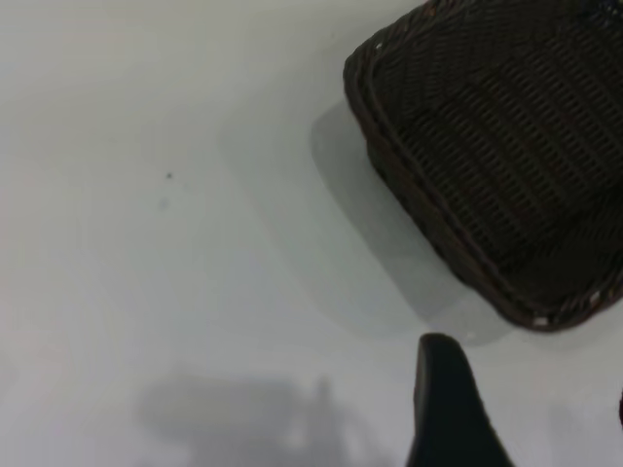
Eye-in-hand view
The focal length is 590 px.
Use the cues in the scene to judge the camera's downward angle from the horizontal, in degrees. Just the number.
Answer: 73
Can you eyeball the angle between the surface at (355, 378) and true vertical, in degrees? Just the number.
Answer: 90
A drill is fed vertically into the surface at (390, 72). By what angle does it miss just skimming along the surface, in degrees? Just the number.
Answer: 11
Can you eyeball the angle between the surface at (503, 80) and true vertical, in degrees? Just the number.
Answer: 87
